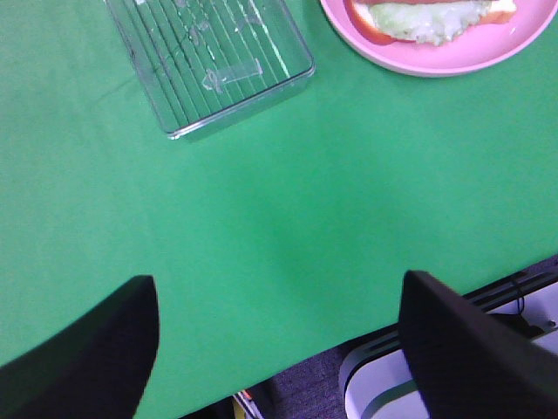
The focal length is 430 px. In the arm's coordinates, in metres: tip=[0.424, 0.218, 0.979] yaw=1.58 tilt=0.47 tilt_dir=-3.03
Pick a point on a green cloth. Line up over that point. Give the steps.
Green cloth: pixel (261, 219)
Going straight down, the gripper lands at: (285, 258)
Gap right in the picture ~ -0.021 m
Gap up in the picture ~ 0.033 m
Picture right, in the arm's axes = (cos(yaw), sin(yaw)) = (cos(1.58), sin(1.58)) = (-0.009, 1.000)
Picture up, in the arm's axes = (-sin(yaw), cos(yaw)) = (-1.000, -0.009)
Move = gap right * picture right + gap up * picture up = -0.021 * (-0.009, 1.000) + 0.033 * (-1.000, -0.009) = (-0.033, -0.021) m
Target = tip + move = (0.424, 0.218) + (-0.033, -0.021) = (0.391, 0.197) m
Distance to move = sqrt((-0.033)**2 + (-0.021)**2) = 0.039 m
Lined up to begin with (within 0.02 m)? 0.039 >= 0.02, so no
